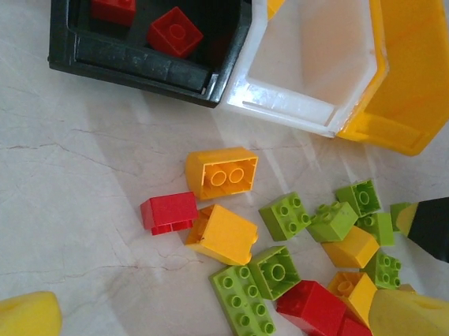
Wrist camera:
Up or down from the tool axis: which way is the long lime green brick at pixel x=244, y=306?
down

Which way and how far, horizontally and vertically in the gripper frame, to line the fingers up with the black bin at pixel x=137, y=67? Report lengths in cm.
left by 5.1, then up by 5.5

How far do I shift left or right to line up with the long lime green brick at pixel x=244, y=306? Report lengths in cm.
right by 2.5

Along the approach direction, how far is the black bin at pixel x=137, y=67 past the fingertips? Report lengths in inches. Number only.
6.2

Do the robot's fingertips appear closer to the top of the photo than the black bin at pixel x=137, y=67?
no

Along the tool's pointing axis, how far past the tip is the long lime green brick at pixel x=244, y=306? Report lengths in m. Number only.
0.106

